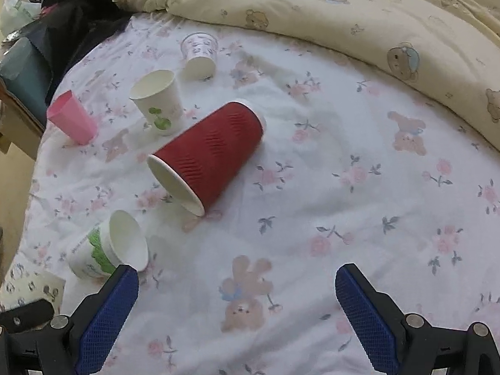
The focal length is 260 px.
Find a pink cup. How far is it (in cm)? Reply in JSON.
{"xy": [65, 114], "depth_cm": 36.1}
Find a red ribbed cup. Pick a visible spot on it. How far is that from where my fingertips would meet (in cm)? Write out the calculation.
Where the fingertips would meet: at (239, 267), depth: about 12.9 cm
Red ribbed cup: at (198, 164), depth: about 24.8 cm
Ahead = object depth - fingertip depth = 24.8 - 12.9 = 11.9 cm
Right of the fingertips: about -3.7 cm
Down from the fingertips: about -6.6 cm
Straight-line distance = sqrt(ahead^2 + right^2 + down^2) = sqrt(11.9^2 + (-3.7)^2 + (-6.6)^2) = 14.1 cm
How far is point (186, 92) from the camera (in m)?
0.42
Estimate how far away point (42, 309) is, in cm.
14.2
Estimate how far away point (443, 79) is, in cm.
22.9
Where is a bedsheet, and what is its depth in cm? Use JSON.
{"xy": [362, 171], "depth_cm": 26.3}
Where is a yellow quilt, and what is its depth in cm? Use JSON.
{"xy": [402, 2], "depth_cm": 30.5}
